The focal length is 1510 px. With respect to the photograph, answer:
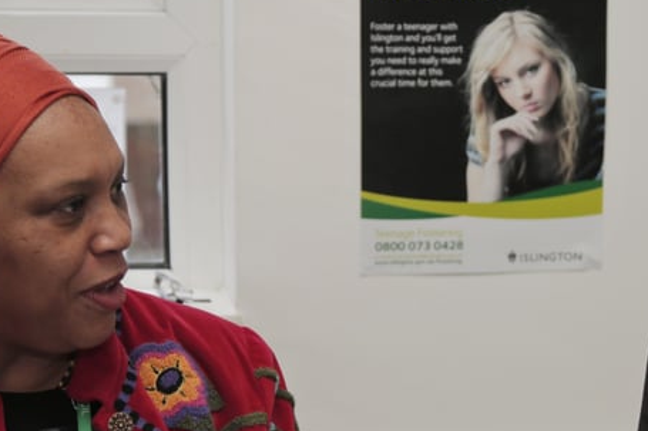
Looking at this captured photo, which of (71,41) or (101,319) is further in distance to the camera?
(71,41)

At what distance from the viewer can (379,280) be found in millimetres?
2443

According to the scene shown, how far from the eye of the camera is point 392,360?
2.46m

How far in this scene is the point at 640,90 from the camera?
8.07 feet

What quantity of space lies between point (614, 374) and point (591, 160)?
1.20ft

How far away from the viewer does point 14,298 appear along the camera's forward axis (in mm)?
1716

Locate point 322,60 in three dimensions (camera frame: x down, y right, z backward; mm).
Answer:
(-245, -1, -2414)

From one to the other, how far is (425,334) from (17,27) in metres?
0.83

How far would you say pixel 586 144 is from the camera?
2.46m

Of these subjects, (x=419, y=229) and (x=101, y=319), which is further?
(x=419, y=229)

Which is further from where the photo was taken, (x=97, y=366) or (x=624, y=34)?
(x=624, y=34)

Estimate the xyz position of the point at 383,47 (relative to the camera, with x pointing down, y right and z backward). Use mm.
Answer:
(-267, 96, -2418)

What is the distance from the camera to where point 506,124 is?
244cm

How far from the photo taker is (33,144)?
67.1 inches

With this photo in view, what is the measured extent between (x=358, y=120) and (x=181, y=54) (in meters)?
0.33

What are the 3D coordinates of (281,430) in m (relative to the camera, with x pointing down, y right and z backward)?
(0.27, -0.05, -1.87)

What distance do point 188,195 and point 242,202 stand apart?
205 mm

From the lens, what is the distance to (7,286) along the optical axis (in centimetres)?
171

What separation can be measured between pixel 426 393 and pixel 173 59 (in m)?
0.69

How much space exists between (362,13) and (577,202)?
0.47 meters

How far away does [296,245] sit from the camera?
2431 millimetres
